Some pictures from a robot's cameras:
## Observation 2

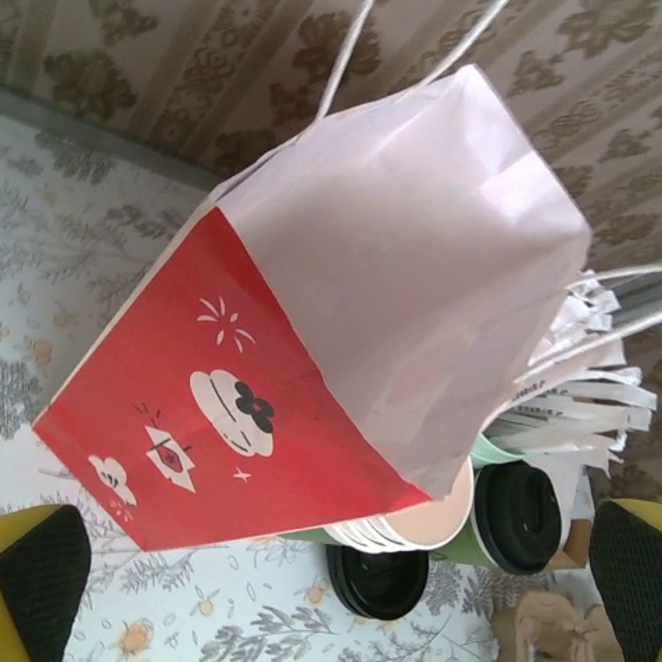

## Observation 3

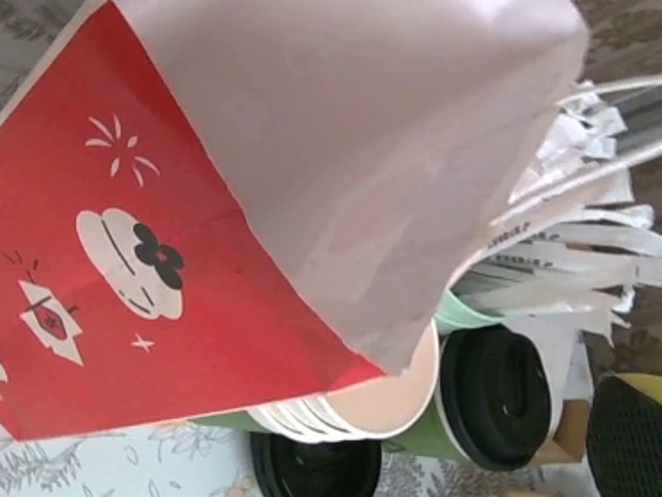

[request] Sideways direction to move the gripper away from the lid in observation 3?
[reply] left
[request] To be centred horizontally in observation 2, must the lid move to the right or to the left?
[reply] left
